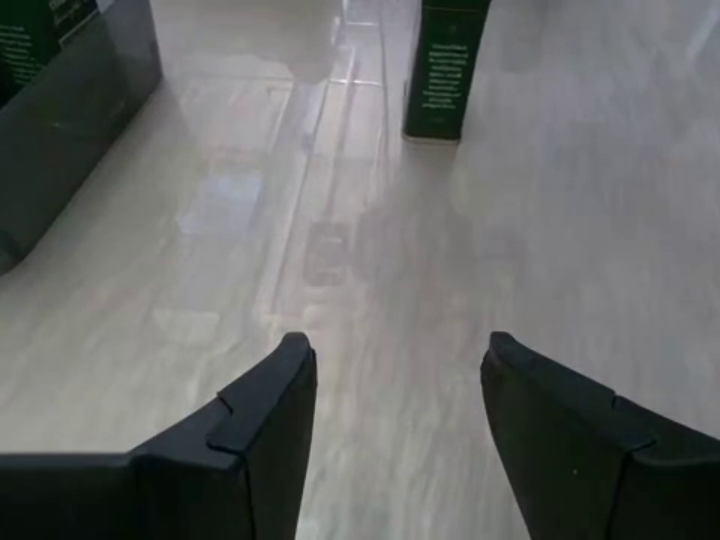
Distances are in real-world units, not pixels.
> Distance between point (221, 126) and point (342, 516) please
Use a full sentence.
Measured point to point, point (221, 126) and point (342, 516) are 22.0 cm apart.
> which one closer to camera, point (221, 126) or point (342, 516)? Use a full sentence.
Between point (221, 126) and point (342, 516), the one that comes first in depth is point (342, 516).
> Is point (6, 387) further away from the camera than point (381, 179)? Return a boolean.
false
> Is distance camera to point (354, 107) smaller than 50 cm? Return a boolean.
true
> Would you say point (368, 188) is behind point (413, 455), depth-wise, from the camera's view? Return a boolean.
true
